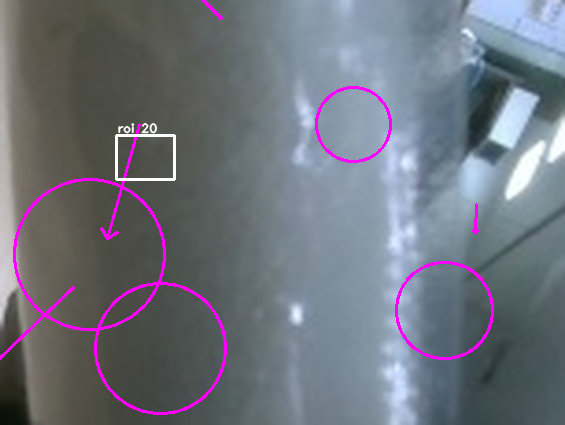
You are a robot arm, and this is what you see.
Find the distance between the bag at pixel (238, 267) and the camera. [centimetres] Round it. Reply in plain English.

Around 6 cm.

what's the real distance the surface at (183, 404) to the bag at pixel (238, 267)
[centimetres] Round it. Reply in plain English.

Roughly 1 cm in a straight line.

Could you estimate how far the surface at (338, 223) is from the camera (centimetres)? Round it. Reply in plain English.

6 cm, roughly.

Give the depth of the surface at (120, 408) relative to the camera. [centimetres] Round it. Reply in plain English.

It's roughly 6 cm from the lens.

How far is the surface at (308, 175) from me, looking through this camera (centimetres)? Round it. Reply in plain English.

Close to 6 cm.

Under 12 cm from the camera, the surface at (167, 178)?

Yes.

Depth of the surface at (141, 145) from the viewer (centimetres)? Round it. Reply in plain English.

The camera is 6 cm from the surface at (141, 145).

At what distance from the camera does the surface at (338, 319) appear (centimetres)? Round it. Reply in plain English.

Around 6 cm.

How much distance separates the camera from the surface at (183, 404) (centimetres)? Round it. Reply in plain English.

Maybe 6 cm.

